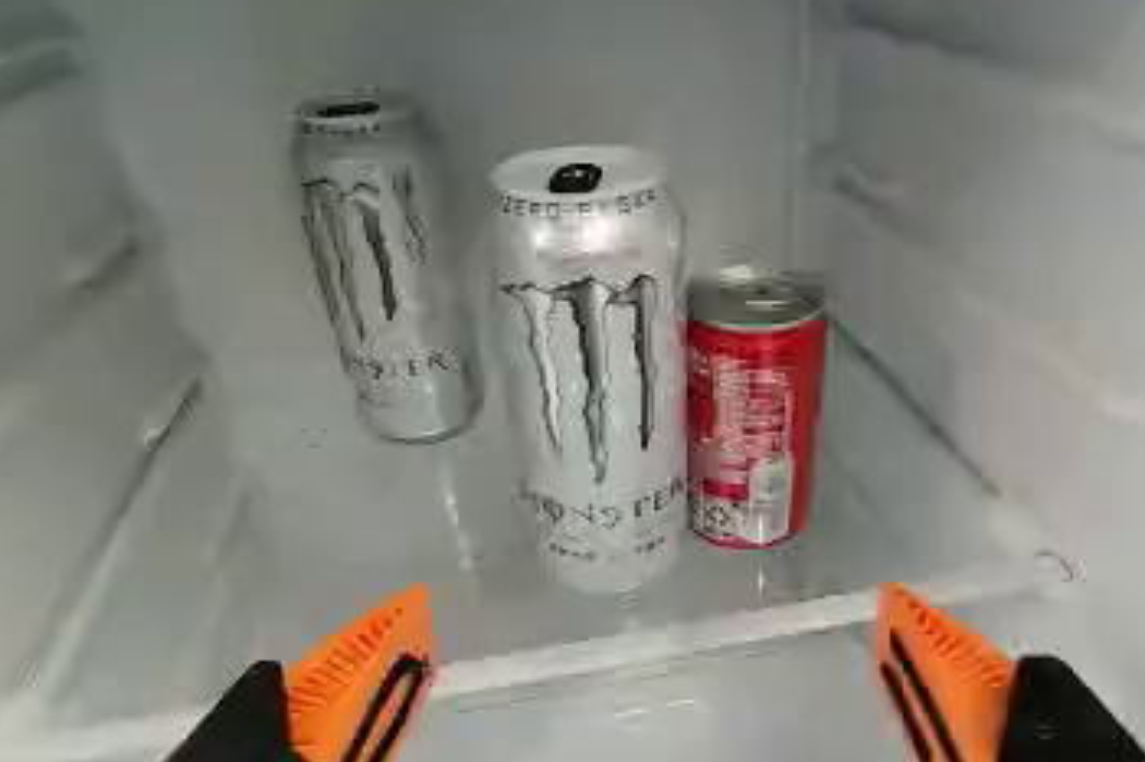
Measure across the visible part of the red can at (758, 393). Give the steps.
Actual size: about 11.1 cm
Edges: (758, 269), (758, 547)
Size in pixels = 547 - 269 = 278 px
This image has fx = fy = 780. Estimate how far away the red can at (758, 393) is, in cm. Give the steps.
Distance = focal length * actual size / size in pixels = 780 * 11.1 / 278 = 31.1 cm
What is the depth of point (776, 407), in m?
0.287
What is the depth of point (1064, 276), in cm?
28.2
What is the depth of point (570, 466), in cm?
26.7
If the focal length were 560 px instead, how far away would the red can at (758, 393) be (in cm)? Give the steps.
Distance = focal length * actual size / size in pixels = 560 * 11.1 / 278 = 22.4 cm
